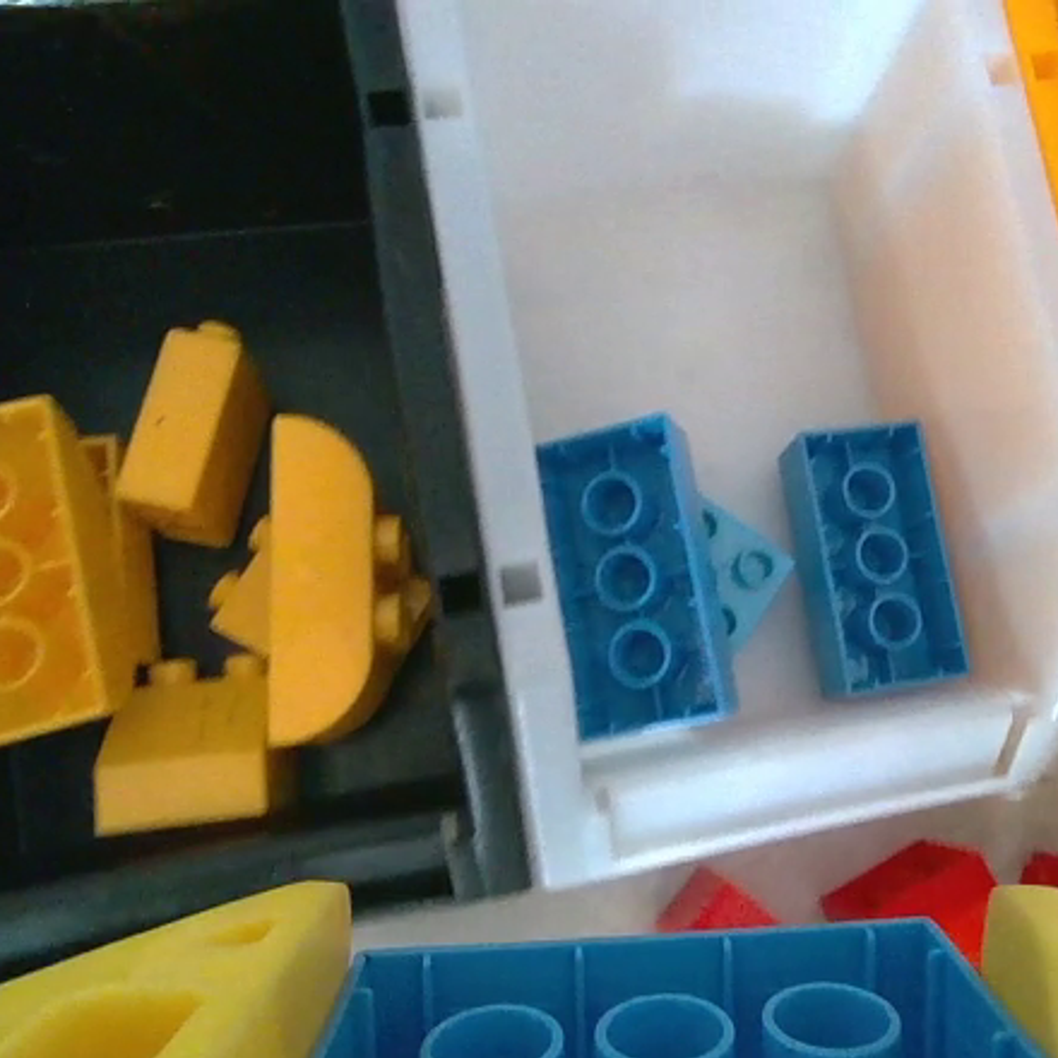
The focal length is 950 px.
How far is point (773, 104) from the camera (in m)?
0.226
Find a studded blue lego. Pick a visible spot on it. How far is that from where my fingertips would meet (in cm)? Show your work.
Where the fingertips would meet: at (674, 937), depth ≈ 9.3 cm
Studded blue lego: at (491, 1020), depth ≈ 8.0 cm
Forward = object depth - fingertip depth = 8.0 - 9.3 = -1.3 cm
Right of the fingertips ≈ -1.6 cm
Down from the fingertips ≈ 0.2 cm
Distance = √(forward² + right² + down²) = √((-1.3)² + (-1.6)² + 0.2²) = 2.1 cm
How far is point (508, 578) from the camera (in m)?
0.156
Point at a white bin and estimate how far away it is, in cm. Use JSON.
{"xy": [758, 222], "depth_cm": 25.7}
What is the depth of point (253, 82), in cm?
18.4
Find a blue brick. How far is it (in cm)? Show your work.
Position in the image: (640, 602)
Opposite edges: (612, 425), (660, 724)
Span in the image = √((660 - 612)² + (724 - 425)²) = 303 px
Real span ≈ 6.3 cm
Distance = focal length × real span / span in the image = 950 × 6.3 / 303 = 19.8 cm
